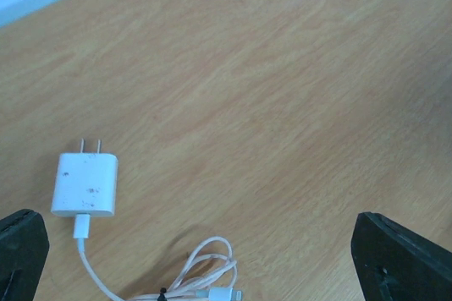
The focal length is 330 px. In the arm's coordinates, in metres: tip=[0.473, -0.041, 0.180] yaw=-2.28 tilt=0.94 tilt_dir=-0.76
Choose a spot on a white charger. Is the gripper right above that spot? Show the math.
White charger: pixel (85, 183)
Going straight down, the gripper lands at: (185, 263)
Error right in the image ≈ -0.072 m
Error up in the image ≈ 0.050 m
Image right, in the arm's axes = (cos(yaw), sin(yaw)) = (cos(-2.28), sin(-2.28)) = (-0.651, -0.759)
Image up, in the arm's axes = (-sin(yaw), cos(yaw)) = (0.759, -0.651)
Move = error right × image right + error up × image up = -0.072 × (-0.651, -0.759) + 0.050 × (0.759, -0.651) = (0.085, 0.022) m
Target = tip + move = (0.473, -0.041) + (0.085, 0.022) = (0.558, -0.019) m
Distance to move = √(0.085² + 0.022²) = 0.088 m
Lined up (within 0.02 m)? 0.088 ≥ 0.02, so no
